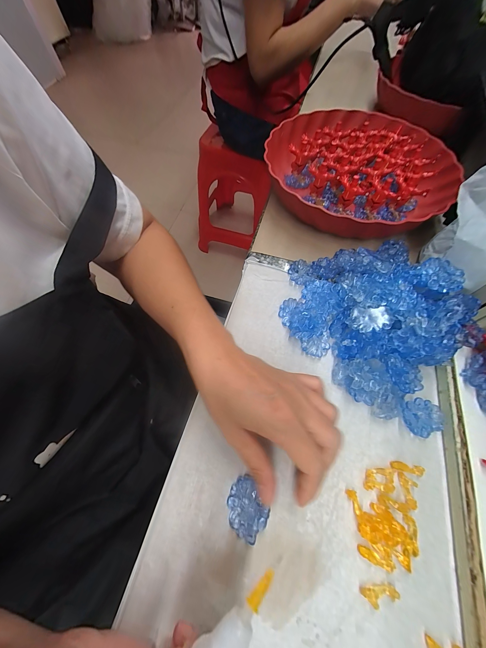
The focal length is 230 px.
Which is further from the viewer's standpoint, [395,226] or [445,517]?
[395,226]

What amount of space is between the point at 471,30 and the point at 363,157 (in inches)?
12.92

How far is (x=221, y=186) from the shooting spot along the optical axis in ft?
4.397

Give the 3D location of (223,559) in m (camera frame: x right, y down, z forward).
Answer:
(-0.014, 0.167, 0.164)

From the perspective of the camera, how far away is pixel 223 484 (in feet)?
0.604

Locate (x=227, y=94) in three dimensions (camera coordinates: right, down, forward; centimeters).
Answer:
(-4.7, -69.1, 69.5)

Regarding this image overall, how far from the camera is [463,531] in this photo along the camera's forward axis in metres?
0.164

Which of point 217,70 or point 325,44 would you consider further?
point 217,70

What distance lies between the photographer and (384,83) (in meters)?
0.411

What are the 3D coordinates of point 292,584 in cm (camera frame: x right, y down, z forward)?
(3.4, 18.0, 15.9)

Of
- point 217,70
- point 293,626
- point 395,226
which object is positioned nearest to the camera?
point 293,626

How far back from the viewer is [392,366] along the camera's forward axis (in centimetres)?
20.2

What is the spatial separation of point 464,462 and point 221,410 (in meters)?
0.196

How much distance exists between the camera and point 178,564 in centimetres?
16.2

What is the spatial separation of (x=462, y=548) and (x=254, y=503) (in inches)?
5.76

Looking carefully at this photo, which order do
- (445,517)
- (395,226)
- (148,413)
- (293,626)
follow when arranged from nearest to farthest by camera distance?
(293,626)
(445,517)
(395,226)
(148,413)

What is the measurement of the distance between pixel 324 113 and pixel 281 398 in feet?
1.438

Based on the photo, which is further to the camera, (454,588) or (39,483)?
(39,483)

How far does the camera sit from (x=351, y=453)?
0.196m

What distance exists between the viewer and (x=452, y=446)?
0.191 meters

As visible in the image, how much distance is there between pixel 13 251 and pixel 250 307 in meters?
0.194

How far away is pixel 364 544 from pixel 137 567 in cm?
16.4

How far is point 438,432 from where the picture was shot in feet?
0.657
